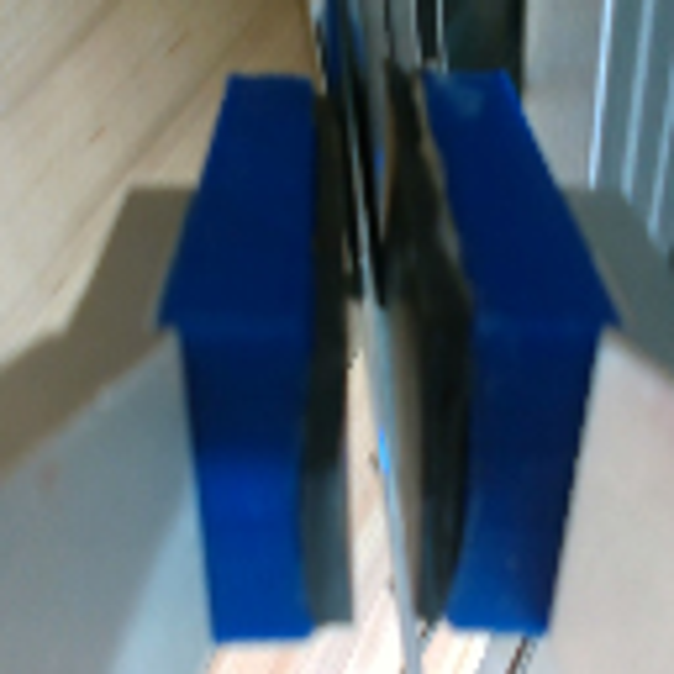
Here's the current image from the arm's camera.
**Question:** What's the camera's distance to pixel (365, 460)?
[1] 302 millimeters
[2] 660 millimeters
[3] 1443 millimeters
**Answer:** 1

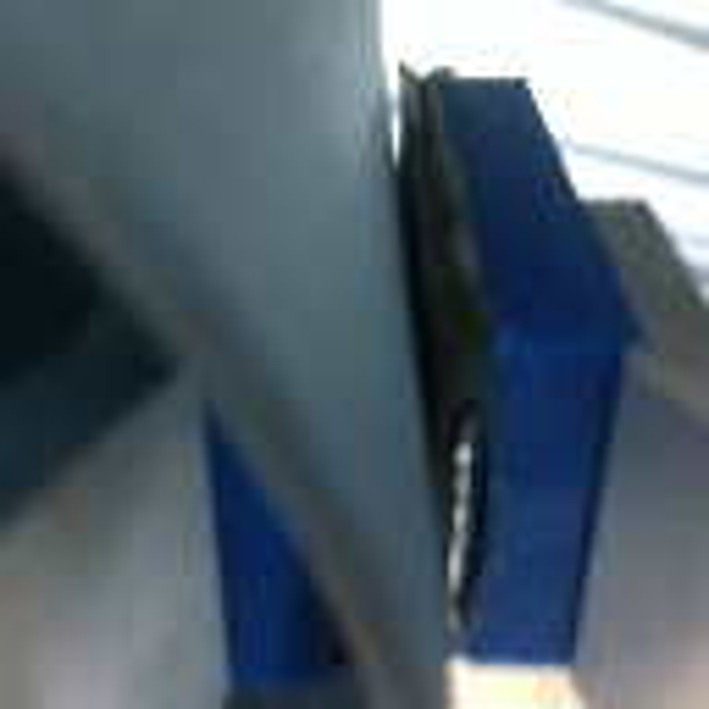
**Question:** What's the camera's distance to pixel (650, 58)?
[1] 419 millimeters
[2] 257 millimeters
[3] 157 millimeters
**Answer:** 2

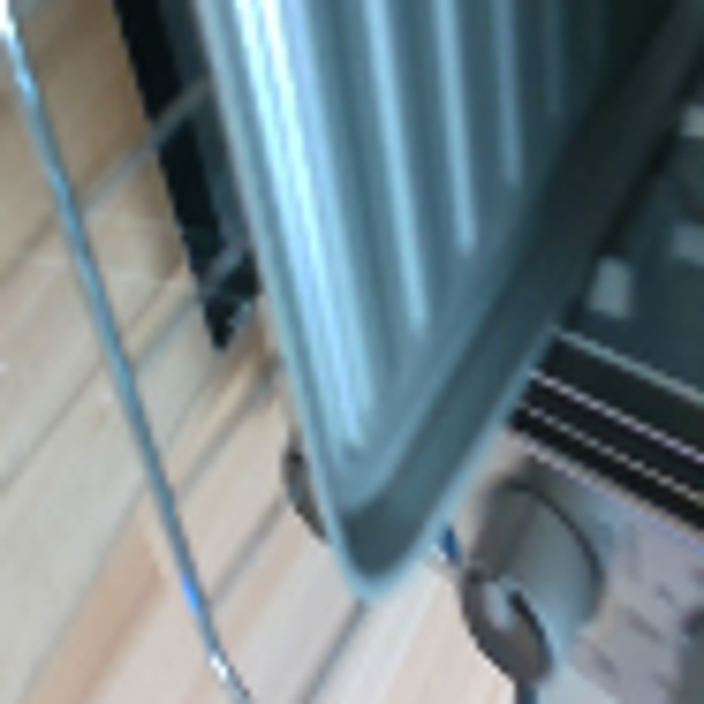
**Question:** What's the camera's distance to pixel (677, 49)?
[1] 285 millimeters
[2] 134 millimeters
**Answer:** 1

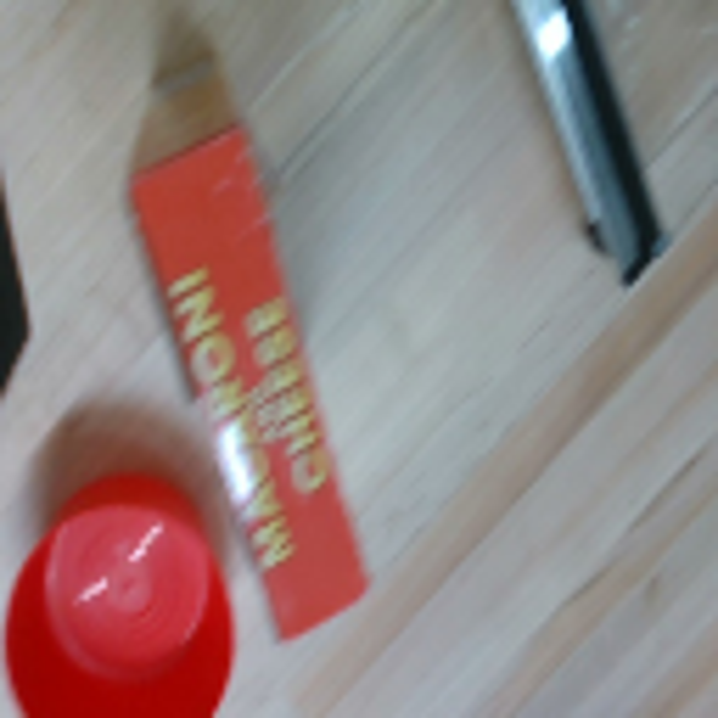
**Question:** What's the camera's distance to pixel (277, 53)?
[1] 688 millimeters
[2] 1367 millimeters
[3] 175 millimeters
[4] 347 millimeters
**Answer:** 4

